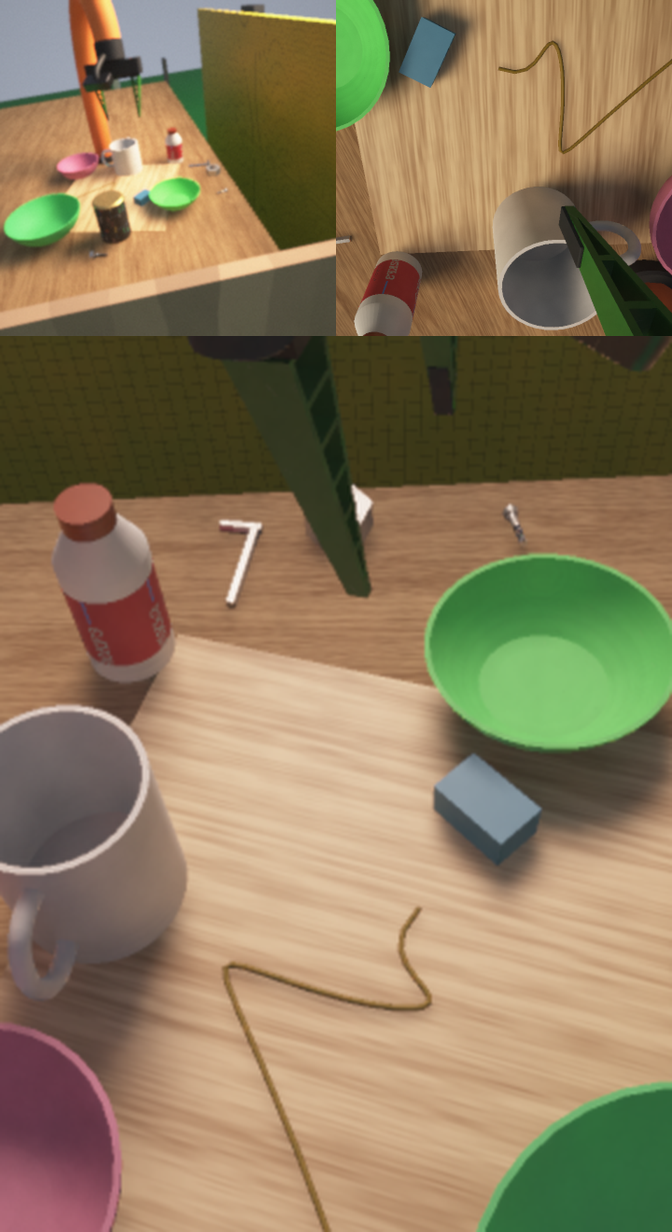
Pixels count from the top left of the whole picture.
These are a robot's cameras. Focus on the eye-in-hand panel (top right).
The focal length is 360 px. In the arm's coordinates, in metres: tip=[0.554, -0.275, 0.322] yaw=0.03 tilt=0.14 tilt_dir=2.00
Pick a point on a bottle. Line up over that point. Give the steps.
Bottle: at (390, 297)
Going straight down, the gripper lands at: (457, 91)
Gap right in the picture ≈ -0.063 m
Gap up in the picture ≈ -0.176 m
Picture right, in the arm's axes = (cos(yaw), sin(yaw)) = (cos(0.03), sin(0.03)) = (1.000, 0.030)
Picture up, in the arm's axes = (-sin(yaw), cos(yaw)) = (-0.030, 1.000)
Move = gap right × picture right + gap up × picture up = -0.063 × (1.000, 0.030) + (-0.176) × (-0.030, 1.000) = (-0.058, -0.178) m
Goal = tip + move = (0.554, -0.275) + (-0.058, -0.178) = (0.496, -0.453) m
Distance to move = √((-0.058)² + (-0.178)²) = 0.187 m
Lined up to begin with (within 0.02 m)? 0.187 ≥ 0.02, so no
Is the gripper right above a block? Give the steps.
Block: at (427, 51)
Going straight down, the gripper lands at: (457, 91)
Gap right in the picture ≈ -0.023 m
Gap up in the picture ≈ 0.037 m
Picture right, in the arm's axes = (cos(yaw), sin(yaw)) = (cos(0.03), sin(0.03)) = (1.000, 0.030)
Picture up, in the arm's axes = (-sin(yaw), cos(yaw)) = (-0.030, 1.000)
Move = gap right × picture right + gap up × picture up = -0.023 × (1.000, 0.030) + 0.037 × (-0.030, 1.000) = (-0.024, 0.036) m
Goal = tip + move = (0.554, -0.275) + (-0.024, 0.036) = (0.530, -0.239) m
Distance to move = √((-0.024)² + 0.036²) = 0.043 m
Lined up (within 0.02 m)? 0.043 ≥ 0.02, so no
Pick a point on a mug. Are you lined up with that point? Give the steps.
Mug: at (544, 269)
Going straight down, the gripper lands at: (457, 91)
Gap right in the picture ≈ 0.088 m
Gap up in the picture ≈ -0.182 m
Picture right, in the arm's axes = (cos(yaw), sin(yaw)) = (cos(0.03), sin(0.03)) = (1.000, 0.030)
Picture up, in the arm's axes = (-sin(yaw), cos(yaw)) = (-0.030, 1.000)
Move = gap right × picture right + gap up × picture up = 0.088 × (1.000, 0.030) + (-0.182) × (-0.030, 1.000) = (0.093, -0.179) m
Goal = tip + move = (0.554, -0.275) + (0.093, -0.179) = (0.647, -0.454) m
Distance to move = √(0.093² + (-0.179)²) = 0.202 m
Lined up (within 0.02 m)? 0.202 ≥ 0.02, so no
